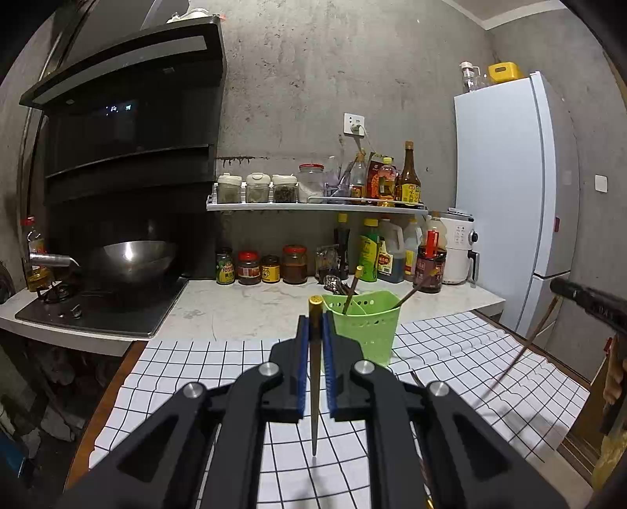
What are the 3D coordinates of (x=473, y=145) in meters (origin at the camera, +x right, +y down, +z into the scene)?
(0.734, -0.546, 0.825)

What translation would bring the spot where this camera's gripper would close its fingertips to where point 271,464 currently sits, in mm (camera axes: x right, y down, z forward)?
(-52, 217, 91)

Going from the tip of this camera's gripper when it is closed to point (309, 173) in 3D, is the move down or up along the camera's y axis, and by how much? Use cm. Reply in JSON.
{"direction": "up", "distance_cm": 33.8}

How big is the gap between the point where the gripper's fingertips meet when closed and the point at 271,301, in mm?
613

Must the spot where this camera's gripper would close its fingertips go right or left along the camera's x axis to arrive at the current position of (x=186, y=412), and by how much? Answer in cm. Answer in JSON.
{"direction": "left", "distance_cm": 3.4}

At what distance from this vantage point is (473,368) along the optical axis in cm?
39.0

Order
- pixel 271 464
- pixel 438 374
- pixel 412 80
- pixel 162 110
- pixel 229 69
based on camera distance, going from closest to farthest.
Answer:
1. pixel 271 464
2. pixel 438 374
3. pixel 162 110
4. pixel 229 69
5. pixel 412 80

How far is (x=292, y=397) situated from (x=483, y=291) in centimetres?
103.4

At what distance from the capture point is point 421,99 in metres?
0.85

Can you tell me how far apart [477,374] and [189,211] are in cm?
96.5

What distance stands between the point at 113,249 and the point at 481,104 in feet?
5.35

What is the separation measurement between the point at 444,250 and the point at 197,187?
91.3 centimetres

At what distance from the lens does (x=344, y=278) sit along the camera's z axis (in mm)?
933

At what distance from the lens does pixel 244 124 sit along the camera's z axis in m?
0.75

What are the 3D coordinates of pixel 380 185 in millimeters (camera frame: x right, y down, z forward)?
(247, -287, 827)

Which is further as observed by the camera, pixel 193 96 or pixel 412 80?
pixel 412 80

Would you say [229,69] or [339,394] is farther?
[229,69]

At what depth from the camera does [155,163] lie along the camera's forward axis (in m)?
0.67

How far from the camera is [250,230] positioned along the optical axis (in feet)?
2.82

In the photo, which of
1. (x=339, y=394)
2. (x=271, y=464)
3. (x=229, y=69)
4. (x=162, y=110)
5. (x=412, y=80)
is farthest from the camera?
(x=412, y=80)

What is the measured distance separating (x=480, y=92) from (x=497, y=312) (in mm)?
980

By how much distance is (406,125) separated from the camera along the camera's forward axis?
875 millimetres

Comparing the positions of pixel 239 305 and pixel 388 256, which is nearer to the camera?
pixel 239 305

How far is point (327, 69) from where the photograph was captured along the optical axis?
2.420 ft

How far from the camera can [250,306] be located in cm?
68.1

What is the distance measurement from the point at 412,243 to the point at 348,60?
83.1cm

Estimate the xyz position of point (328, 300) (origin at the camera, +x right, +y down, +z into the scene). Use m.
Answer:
(0.029, 0.069, 0.454)
